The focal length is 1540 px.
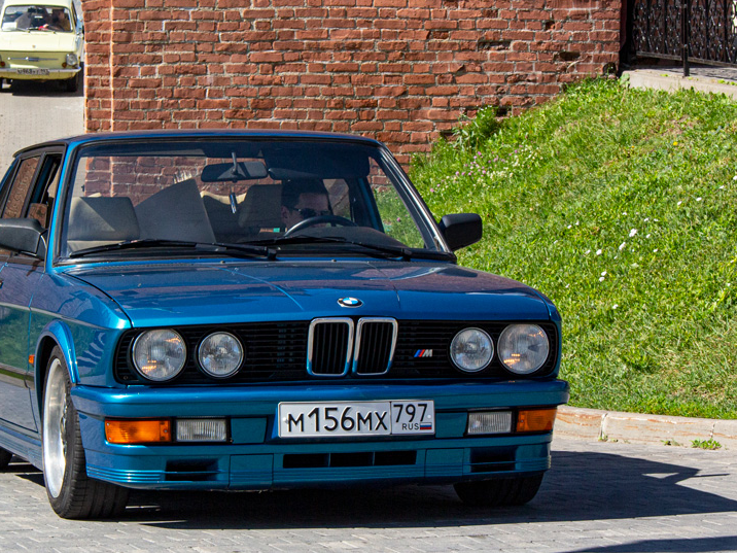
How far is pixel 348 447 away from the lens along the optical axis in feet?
19.4

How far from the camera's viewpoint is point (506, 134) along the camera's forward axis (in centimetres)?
1661

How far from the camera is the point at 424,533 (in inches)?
241

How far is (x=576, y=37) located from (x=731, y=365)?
304 inches

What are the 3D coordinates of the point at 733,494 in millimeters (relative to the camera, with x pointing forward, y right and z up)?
(7340, 1702, -1018)

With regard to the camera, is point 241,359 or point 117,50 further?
point 117,50

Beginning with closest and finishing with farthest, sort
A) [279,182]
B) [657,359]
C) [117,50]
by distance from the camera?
[279,182]
[657,359]
[117,50]

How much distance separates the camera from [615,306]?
1125 cm

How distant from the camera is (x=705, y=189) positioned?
41.2 feet

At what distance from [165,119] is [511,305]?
10.6 metres

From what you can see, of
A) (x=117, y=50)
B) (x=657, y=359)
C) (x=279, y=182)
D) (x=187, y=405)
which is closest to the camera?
(x=187, y=405)

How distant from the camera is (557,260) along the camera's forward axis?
12.5m

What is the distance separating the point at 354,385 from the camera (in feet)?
19.6

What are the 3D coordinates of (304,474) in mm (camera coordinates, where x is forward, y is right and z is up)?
(5906, -246, -753)

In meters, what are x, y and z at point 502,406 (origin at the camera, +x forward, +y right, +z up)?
(6.18, 0.53, -0.51)

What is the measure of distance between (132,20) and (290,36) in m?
1.70

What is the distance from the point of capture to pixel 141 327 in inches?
226

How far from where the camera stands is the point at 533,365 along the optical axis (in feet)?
20.8

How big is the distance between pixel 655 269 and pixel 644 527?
5410 mm

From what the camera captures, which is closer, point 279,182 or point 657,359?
point 279,182

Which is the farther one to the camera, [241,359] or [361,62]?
[361,62]

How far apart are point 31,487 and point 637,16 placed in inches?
453

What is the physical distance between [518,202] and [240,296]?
9.05m
